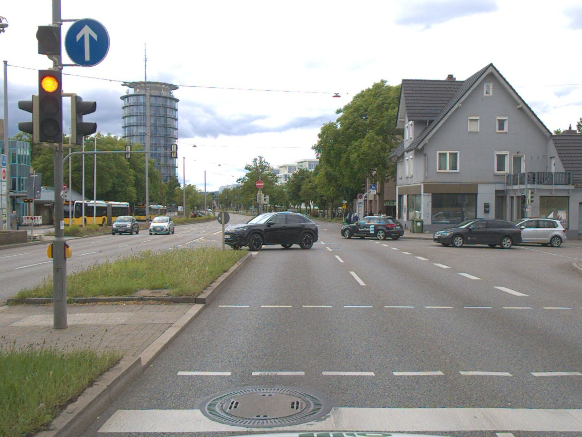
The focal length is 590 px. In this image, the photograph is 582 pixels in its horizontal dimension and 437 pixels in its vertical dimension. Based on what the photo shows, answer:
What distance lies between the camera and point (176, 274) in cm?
1176

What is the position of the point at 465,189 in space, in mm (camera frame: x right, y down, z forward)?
(13064, -2057, 43434)

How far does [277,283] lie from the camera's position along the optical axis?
13.1 meters

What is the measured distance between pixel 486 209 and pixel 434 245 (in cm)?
1481

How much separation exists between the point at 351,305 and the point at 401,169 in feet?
145

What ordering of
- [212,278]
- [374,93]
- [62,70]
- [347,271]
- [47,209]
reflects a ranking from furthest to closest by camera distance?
[47,209], [374,93], [347,271], [212,278], [62,70]

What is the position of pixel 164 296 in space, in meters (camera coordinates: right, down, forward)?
(-2.10, 1.24, 9.88)

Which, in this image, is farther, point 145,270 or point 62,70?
point 145,270

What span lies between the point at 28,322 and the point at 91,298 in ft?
5.47

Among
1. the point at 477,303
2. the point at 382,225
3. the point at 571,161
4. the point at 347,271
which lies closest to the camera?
the point at 477,303

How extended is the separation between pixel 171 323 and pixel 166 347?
4.61ft

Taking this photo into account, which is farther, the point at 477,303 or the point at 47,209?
the point at 47,209

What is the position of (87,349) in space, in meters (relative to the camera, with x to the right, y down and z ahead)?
(-1.98, 1.22, 5.81)

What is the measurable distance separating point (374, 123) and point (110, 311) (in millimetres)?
52800

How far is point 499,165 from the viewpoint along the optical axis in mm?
43587

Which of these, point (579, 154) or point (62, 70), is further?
point (579, 154)

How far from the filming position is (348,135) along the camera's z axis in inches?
2380

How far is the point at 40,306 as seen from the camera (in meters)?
9.69

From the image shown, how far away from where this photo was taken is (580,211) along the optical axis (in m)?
39.6

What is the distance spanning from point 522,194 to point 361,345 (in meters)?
32.9

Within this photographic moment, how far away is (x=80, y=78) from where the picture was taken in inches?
302

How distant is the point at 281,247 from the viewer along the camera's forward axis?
1059 inches

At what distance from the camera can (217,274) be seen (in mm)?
12585
